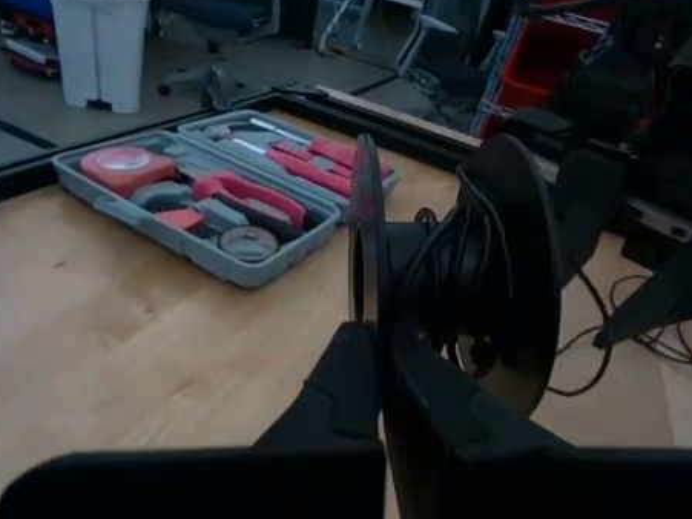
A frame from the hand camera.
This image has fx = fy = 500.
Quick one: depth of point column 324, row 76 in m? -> 3.47
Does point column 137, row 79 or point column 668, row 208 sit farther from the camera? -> point column 137, row 79
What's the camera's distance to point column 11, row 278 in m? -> 0.30
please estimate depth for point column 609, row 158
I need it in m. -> 0.25
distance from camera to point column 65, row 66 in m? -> 2.32
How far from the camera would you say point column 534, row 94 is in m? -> 1.63
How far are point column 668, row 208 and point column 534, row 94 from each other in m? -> 1.55
